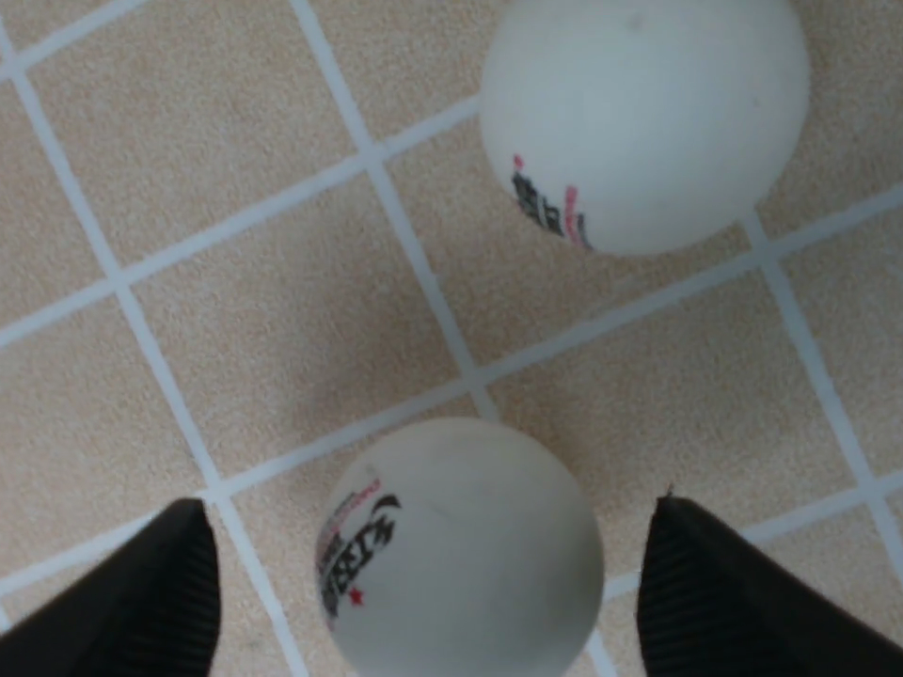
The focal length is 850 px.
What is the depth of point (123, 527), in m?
0.147
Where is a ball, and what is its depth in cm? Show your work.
Pixel: (643, 97)
Opposite edges: (481, 127), (801, 127)
Size in pixels = 801 − 481 = 320 px
True size ≈ 3.7 cm
Distance from the camera = focal length × true size ÷ size in pixels = 850 × 3.7 ÷ 320 = 9.8 cm
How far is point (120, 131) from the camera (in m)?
0.139
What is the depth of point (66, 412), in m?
0.146
